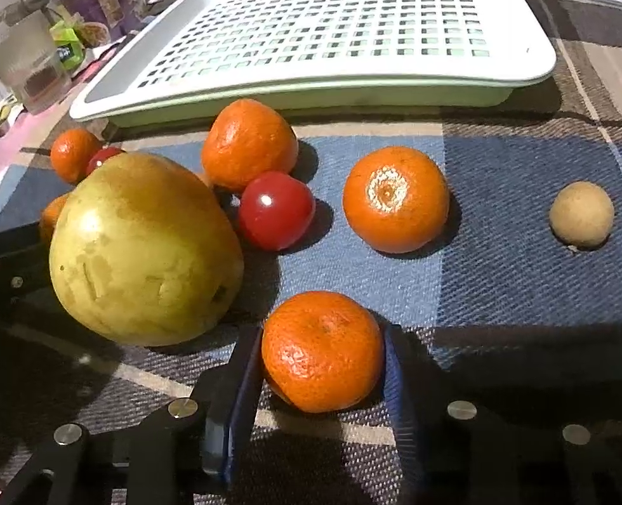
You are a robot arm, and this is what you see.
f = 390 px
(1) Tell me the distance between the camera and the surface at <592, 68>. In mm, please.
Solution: Approximately 186 millimeters.
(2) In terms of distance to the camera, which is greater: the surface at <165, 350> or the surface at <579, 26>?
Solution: It would be the surface at <579, 26>.
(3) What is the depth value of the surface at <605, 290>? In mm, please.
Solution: Around 116 millimeters.
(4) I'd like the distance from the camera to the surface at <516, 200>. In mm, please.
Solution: Somewhere near 149 millimeters.
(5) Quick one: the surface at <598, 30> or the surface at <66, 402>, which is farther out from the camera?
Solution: I think the surface at <598, 30>.
